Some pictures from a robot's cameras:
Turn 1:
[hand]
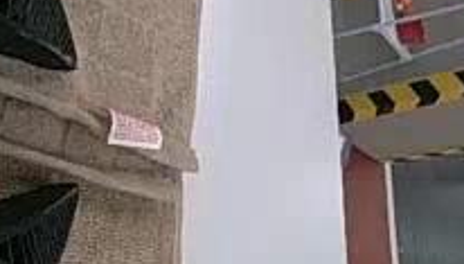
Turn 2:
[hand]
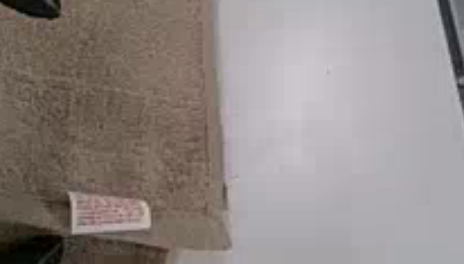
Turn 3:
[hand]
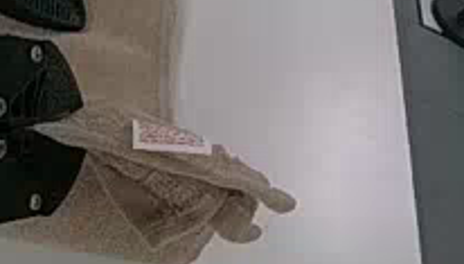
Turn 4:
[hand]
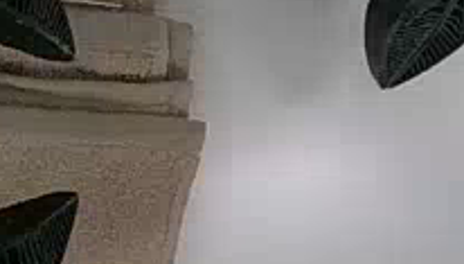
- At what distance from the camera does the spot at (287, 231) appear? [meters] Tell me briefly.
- The spot at (287, 231) is at a depth of 0.38 meters.
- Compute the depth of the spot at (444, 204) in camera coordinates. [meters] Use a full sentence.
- In this image, the depth of the spot at (444, 204) is roughly 0.44 meters.
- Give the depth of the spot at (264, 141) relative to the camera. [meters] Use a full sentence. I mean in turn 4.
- The photo places the spot at (264, 141) at a depth of 0.33 meters.
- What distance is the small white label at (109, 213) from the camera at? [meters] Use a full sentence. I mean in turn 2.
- The camera depth at the small white label at (109, 213) is 0.17 meters.
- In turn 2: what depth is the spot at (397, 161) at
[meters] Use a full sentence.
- Along the camera's viewing axis, the spot at (397, 161) is 0.31 meters out.
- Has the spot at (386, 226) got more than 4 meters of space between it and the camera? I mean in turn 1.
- no
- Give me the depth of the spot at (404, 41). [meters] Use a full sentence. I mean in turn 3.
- From the lens, the spot at (404, 41) is about 1.93 meters away.
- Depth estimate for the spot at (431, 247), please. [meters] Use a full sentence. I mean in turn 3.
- From where the picture was taken, the spot at (431, 247) is about 1.48 meters away.
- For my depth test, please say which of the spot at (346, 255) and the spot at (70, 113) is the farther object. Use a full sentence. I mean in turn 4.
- Comparing how far the spot at (346, 255) and the spot at (70, 113) are from the camera, the farther is the spot at (346, 255).
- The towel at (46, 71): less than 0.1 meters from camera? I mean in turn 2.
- no
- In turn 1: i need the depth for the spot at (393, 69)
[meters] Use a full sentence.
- Relative to the camera, the spot at (393, 69) sits at a depth of 2.11 meters.
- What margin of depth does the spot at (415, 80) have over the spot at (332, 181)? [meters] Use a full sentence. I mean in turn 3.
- The front-to-back separation from the spot at (332, 181) back to the spot at (415, 80) is 1.44 meters.
